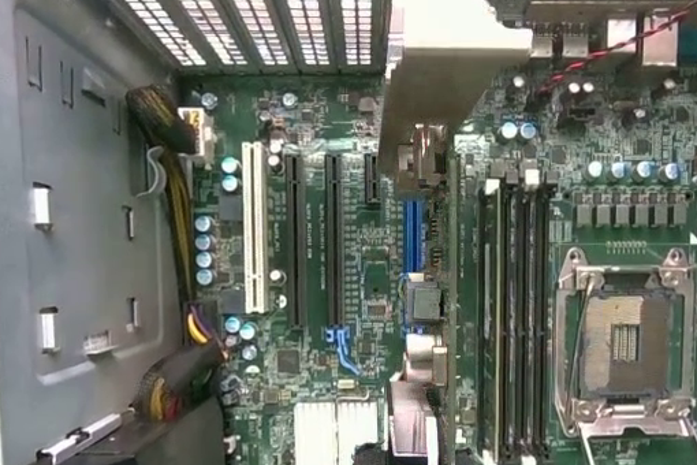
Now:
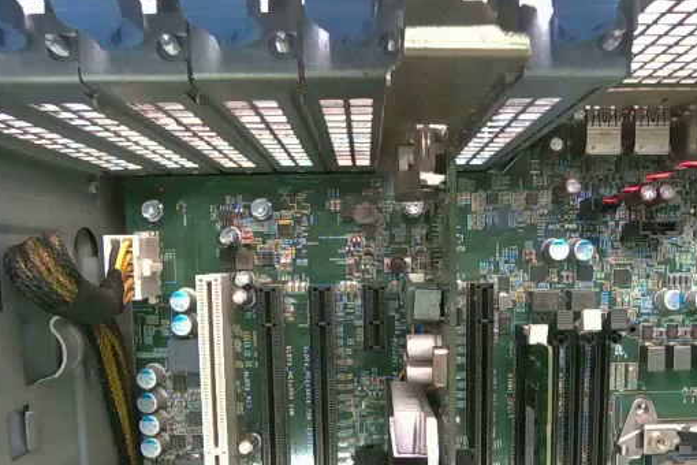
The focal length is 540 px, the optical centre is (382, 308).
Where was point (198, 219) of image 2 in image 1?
[243, 108]
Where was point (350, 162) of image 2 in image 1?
[356, 59]
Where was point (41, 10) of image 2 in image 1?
out of view
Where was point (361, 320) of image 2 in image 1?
[363, 184]
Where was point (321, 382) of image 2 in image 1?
[333, 229]
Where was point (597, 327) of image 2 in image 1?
[536, 182]
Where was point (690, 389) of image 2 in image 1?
[612, 242]
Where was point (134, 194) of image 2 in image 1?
[196, 89]
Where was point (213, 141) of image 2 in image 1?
[264, 26]
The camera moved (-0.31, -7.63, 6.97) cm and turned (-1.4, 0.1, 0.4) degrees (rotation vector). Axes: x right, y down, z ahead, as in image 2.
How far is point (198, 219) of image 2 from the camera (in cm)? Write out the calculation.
Match in image 1: (243, 108)
Lens distortion: small
Corrected for the turn = (243, 108) rotated by (1.4, -0.1, -0.4) degrees = (239, 94)
Shift in y = 94 - 219 = -125 px
Pixels from centre = 94 - 308 = -214 px
Depth = (focal length · move down - pixels from centre · move ahead) / shift = (540 · (-7.63) - (-214) · 6.97) / (-125) = (-4120.2 - (-1491.58)) / (-125) = -2628.62 / (-125) = 21.0 cm
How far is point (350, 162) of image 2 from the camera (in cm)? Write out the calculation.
Match in image 1: (356, 59)
Lens distortion: small
Corrected for the turn = (356, 59) rotated by (1.4, -0.1, -0.4) degrees = (353, 43)
Shift in y = 43 - 162 = -119 px
Pixels from centre = 43 - 308 = -265 px
Depth = (focal length · move down - pixels from centre · move ahead) / shift = (540 · (-7.63) - (-265) · 6.97) / (-119) = (-4120.2 - (-1847.05)) / (-119) = -2273.15 / (-119) = 19.1 cm
